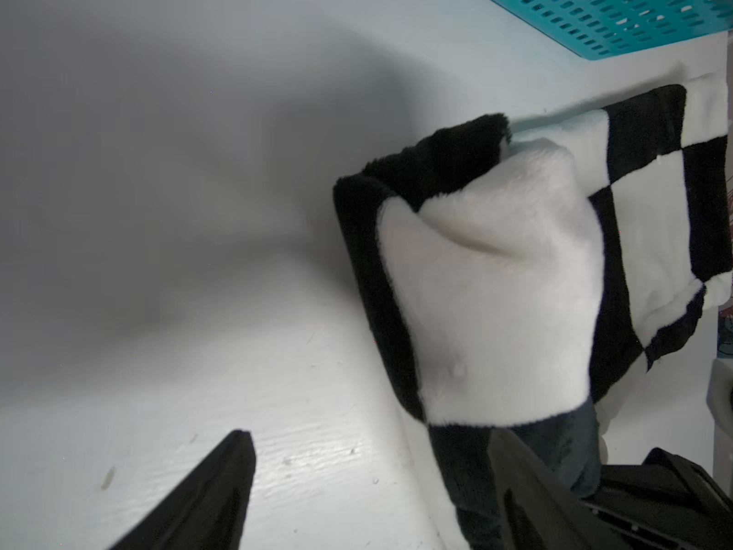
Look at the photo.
Is the gripper going to be short of the cloth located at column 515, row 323 even after moving 2 inches in the direction it points? Return a boolean.

False

What is the two-direction offset between the gripper axis and the cloth, in inches?

Right: 2 inches, then up: 1 inch

How far is the teal basket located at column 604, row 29 laterally from where the fingertips are, in inches?

Right: 6 inches

How far must I push the gripper forward so the fingertips line up with the teal basket, in inches?

8 inches

